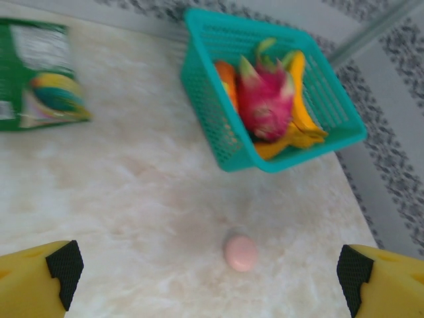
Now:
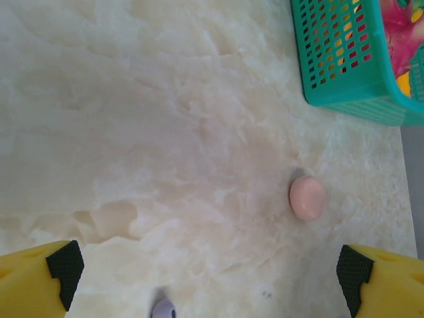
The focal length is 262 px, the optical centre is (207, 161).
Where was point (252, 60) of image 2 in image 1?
[165, 164]
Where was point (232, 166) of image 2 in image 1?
[168, 258]
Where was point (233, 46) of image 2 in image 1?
[145, 163]
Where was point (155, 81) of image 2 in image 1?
[89, 227]
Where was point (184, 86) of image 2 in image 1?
[113, 218]
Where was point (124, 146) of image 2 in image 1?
[78, 287]
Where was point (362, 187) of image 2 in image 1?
[299, 212]
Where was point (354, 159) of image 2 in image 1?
[284, 193]
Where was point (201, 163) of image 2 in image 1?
[141, 268]
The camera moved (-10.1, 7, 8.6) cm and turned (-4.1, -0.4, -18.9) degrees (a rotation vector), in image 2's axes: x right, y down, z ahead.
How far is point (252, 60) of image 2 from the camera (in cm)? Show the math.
Match in image 1: (165, 164)
Lens distortion: small
Corrected for the turn = (165, 164) rotated by (4.1, 0.4, 18.9) degrees = (171, 132)
Shift in x = 171 - 252 = -81 px
Pixels from centre = 171 - 207 = -36 px
Depth = (focal length * move right - pixels from centre * move ahead) / shift = (262 * (-10.1) - (-36) * 8.6) / (-81) = (-2646.2 - (-309.6)) / (-81) = -2336.6 / (-81) = 28.8 cm
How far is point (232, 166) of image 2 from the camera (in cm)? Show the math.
Match in image 1: (168, 258)
Lens distortion: small
Corrected for the turn = (168, 258) rotated by (4.1, 0.4, 18.9) degrees = (145, 220)
Shift in x = 145 - 232 = -87 px
Pixels from centre = 145 - 207 = -62 px
Depth = (focal length * move right - pixels from centre * move ahead) / shift = (262 * (-10.1) - (-62) * 8.6) / (-87) = (-2646.2 - (-533.2)) / (-87) = -2113 / (-87) = 24.3 cm
